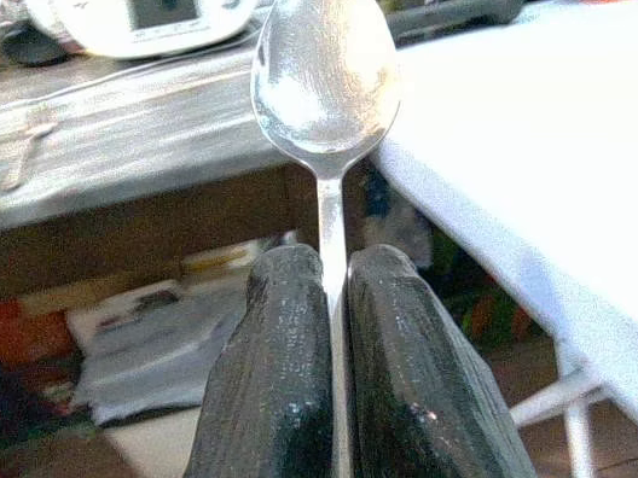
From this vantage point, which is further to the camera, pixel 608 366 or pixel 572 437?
pixel 572 437

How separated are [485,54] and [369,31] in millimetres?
407

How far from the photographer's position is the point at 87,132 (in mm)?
448

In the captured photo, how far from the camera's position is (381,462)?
6.4 cm

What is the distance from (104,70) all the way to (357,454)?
0.749m

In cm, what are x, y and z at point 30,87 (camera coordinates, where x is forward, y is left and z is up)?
(66.5, 40.0, 21.1)

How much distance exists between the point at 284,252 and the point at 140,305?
2.934ft

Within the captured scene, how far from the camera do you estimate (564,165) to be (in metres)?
0.263

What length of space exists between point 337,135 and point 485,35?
51.3 centimetres

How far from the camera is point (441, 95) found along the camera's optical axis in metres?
0.391

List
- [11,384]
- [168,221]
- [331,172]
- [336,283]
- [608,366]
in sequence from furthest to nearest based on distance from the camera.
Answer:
[11,384]
[168,221]
[608,366]
[331,172]
[336,283]

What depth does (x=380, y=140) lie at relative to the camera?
0.122 metres

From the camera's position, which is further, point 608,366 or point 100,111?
point 100,111

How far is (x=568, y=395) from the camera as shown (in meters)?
0.564

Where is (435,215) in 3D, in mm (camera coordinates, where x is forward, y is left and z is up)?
(313, -73, 15)

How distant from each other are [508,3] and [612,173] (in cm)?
42.2

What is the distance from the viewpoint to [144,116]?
464 millimetres

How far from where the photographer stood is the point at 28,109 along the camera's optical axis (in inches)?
22.16

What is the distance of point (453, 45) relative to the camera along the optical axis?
1.772 feet

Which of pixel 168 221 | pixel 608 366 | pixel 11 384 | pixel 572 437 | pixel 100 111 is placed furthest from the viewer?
pixel 11 384

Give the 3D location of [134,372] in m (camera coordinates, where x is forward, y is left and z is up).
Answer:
(0.813, 0.313, -0.225)

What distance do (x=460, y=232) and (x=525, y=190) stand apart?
0.161ft

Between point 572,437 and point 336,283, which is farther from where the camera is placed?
point 572,437
